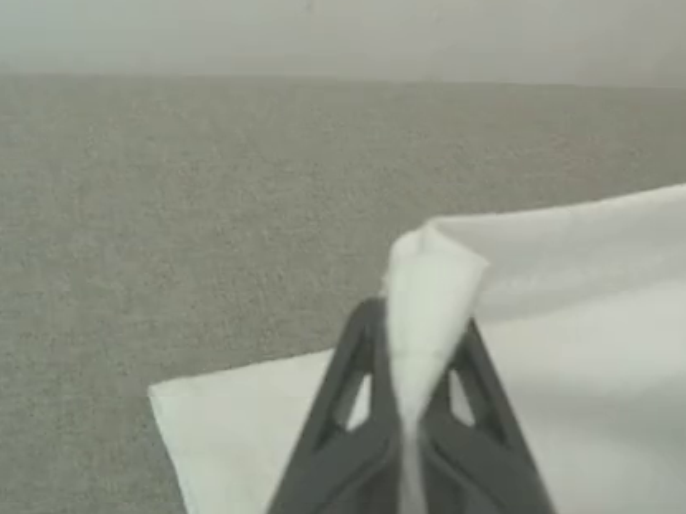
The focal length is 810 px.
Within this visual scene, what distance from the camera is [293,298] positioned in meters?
0.322

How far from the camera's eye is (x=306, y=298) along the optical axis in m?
0.323

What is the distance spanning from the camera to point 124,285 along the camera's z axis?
0.317m

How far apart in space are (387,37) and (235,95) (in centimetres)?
22.5

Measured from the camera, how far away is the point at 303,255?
1.119 ft

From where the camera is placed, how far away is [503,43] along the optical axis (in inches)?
26.11

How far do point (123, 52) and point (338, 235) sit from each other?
0.308 meters

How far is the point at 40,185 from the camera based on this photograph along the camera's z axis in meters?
0.358

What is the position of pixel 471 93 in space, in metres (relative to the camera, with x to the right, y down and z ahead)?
(0.077, -0.098, 0.478)

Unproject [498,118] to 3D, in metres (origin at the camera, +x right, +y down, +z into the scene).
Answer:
(0.089, -0.080, 0.458)

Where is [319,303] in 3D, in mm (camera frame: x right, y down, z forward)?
(-9, 18, 321)

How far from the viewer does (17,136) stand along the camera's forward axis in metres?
0.388

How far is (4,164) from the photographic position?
36.9cm

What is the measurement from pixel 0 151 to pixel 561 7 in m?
0.458

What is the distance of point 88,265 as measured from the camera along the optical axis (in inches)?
12.69

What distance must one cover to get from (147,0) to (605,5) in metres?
0.371

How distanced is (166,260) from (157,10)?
0.301m
